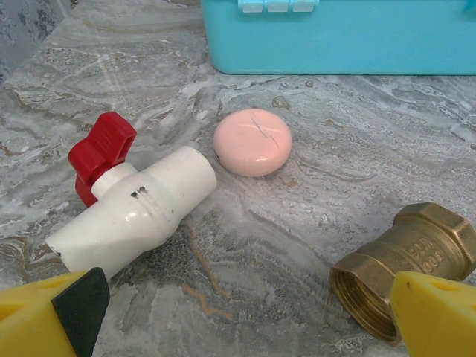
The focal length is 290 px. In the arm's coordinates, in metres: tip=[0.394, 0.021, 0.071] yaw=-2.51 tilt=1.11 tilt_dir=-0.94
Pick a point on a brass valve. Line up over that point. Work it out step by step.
Brass valve: at (430, 241)
Spot straight below the gripper: (246, 324)
Error right in the image ≈ 0.078 m
Error up in the image ≈ 0.025 m
Image right, in the arm's axes = (cos(yaw), sin(yaw)) = (cos(-2.51), sin(-2.51)) = (-0.807, -0.590)
Image up, in the arm's axes = (-sin(yaw), cos(yaw)) = (0.590, -0.807)
Move = error right * image right + error up * image up = 0.078 * (-0.807, -0.590) + 0.025 * (0.590, -0.807) = (-0.048, -0.066) m
Goal = tip + move = (0.394, 0.021) + (-0.048, -0.066) = (0.346, -0.045) m
Length of the move = sqrt((-0.048)^2 + (-0.066)^2) = 0.082 m
Lined up before moving (within 0.02 m)? 0.082 >= 0.02, so no
